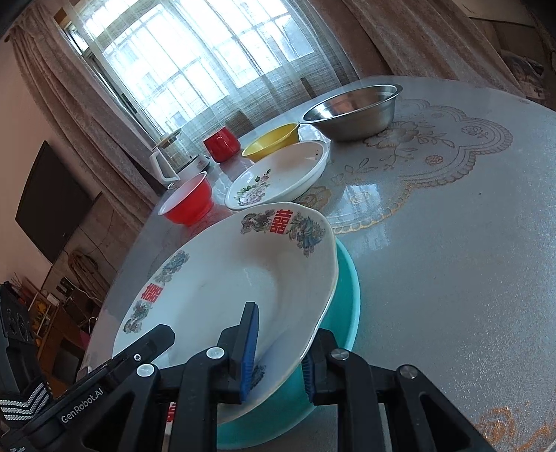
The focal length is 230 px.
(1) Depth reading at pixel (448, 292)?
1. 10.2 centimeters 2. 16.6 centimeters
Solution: 1
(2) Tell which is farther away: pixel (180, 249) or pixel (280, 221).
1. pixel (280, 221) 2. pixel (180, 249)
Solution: 2
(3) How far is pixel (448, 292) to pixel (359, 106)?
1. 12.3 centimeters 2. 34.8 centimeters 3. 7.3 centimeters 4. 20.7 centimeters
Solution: 2
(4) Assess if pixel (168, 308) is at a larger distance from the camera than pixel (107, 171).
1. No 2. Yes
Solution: 1
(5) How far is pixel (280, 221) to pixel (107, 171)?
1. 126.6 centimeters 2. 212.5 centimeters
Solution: 1
